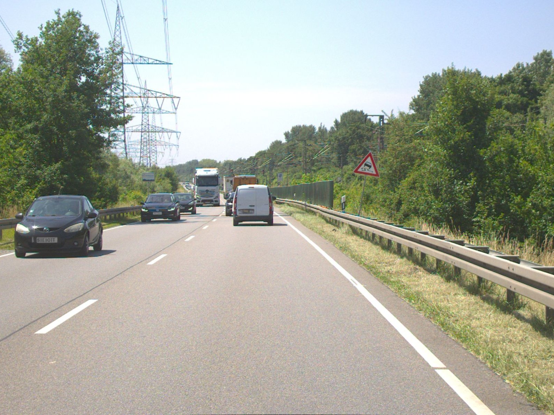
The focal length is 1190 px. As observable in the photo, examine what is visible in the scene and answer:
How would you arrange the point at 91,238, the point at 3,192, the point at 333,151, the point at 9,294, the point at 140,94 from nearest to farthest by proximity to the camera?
the point at 9,294 < the point at 91,238 < the point at 333,151 < the point at 3,192 < the point at 140,94

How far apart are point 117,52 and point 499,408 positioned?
54.7 metres

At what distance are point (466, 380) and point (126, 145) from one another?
2093 inches

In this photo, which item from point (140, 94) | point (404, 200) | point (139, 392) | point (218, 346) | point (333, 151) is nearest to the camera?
point (139, 392)

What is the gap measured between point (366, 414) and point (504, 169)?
3335 centimetres

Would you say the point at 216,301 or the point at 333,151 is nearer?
the point at 216,301

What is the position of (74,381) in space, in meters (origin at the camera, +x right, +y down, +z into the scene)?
(-1.60, 1.37, 9.38)

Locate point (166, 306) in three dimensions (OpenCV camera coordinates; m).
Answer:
(-1.42, 1.26, 15.16)

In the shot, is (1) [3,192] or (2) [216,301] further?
(1) [3,192]

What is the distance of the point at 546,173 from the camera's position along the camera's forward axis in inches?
1476

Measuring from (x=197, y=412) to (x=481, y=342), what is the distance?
4.14m

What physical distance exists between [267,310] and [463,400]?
630cm

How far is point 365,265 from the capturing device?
22.8 meters

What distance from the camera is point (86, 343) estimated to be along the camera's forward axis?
37.3 ft

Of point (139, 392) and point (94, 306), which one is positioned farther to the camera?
point (94, 306)

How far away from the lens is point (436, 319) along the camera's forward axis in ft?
44.4

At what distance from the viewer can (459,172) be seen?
127ft

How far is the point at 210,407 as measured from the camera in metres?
8.13

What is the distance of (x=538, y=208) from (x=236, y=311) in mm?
24092

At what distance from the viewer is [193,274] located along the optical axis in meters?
20.9

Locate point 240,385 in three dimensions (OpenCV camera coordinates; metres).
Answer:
(-0.28, 1.35, 9.05)

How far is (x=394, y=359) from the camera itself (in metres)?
10.3

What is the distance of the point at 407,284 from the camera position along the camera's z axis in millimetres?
17469
